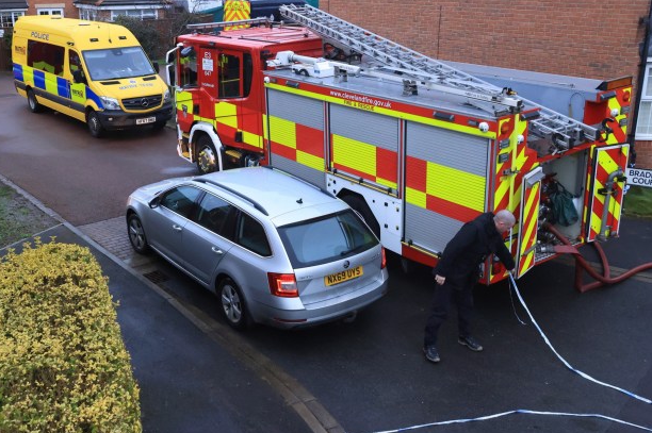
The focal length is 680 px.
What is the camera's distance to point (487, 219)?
7422mm

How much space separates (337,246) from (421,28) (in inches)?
405

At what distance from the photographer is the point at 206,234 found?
8.26 meters

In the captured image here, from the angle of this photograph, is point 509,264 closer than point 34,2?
Yes

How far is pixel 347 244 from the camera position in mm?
7812

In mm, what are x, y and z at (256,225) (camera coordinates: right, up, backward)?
(-796, -93, -7693)

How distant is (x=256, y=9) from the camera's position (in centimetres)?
2190

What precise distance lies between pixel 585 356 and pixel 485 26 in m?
9.27

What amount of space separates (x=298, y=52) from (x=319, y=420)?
7.19m

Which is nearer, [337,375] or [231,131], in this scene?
[337,375]

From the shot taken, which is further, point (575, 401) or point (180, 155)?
point (180, 155)

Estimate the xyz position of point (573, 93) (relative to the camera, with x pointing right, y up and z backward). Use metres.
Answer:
(3.21, 1.62, -9.03)

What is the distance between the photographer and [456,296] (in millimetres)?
7820

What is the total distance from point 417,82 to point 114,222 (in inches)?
220

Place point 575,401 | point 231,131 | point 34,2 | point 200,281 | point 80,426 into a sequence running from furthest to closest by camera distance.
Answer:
point 34,2 → point 231,131 → point 200,281 → point 575,401 → point 80,426

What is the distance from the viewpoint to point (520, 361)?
7.71 m

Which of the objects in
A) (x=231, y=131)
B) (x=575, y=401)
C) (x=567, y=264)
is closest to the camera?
(x=575, y=401)

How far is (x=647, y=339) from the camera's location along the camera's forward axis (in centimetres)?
828

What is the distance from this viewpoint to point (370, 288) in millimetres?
7856

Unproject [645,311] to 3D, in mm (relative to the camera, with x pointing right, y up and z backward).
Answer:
(3998, -1180, -8950)

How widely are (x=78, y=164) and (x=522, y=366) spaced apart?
414 inches

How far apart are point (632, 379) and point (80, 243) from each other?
298 inches

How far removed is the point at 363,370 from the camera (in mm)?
7385
